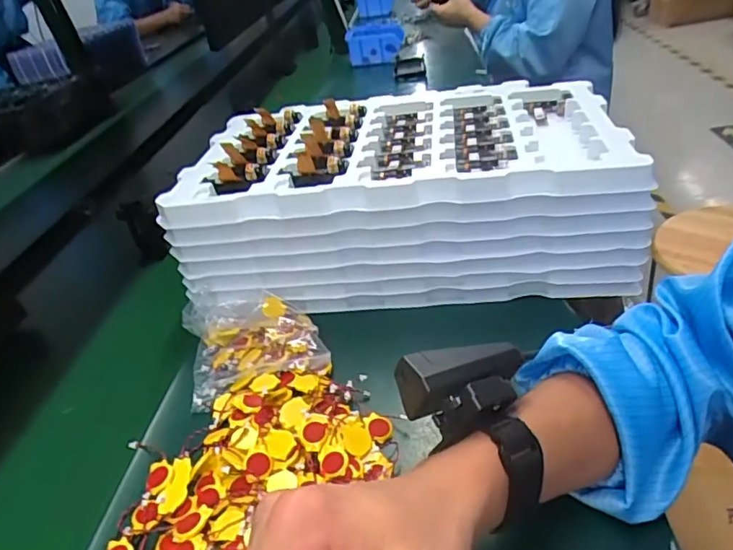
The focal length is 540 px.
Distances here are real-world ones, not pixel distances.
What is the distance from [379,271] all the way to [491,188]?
0.128 m

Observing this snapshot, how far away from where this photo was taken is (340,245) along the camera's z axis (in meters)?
0.483

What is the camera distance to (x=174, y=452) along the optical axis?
411 millimetres

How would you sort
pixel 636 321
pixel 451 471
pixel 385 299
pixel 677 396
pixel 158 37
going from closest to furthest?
pixel 451 471
pixel 677 396
pixel 636 321
pixel 385 299
pixel 158 37

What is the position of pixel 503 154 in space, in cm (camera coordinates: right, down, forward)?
(12.5, -10.9, 48.2)

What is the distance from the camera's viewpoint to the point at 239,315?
1.693 feet

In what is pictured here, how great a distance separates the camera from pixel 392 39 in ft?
4.020

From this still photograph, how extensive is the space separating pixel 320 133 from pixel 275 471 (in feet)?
1.100

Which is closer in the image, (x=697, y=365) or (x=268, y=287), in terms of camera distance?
(x=697, y=365)

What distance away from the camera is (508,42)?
1.001 metres

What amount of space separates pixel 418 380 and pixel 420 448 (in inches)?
4.82

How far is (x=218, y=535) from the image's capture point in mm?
347

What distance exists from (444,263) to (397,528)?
0.976 feet

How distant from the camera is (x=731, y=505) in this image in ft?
2.459

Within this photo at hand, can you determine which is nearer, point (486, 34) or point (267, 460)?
point (267, 460)

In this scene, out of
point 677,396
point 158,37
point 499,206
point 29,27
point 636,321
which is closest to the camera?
point 677,396

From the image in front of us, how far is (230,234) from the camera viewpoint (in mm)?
493

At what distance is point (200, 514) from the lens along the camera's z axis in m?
0.356

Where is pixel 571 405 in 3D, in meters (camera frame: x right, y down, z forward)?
(0.116, 0.074, 0.297)

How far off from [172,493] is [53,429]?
16.0cm

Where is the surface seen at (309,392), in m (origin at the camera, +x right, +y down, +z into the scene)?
(-0.044, 0.092, 0.427)

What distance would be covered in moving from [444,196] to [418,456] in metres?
0.206

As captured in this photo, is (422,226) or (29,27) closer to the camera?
(422,226)
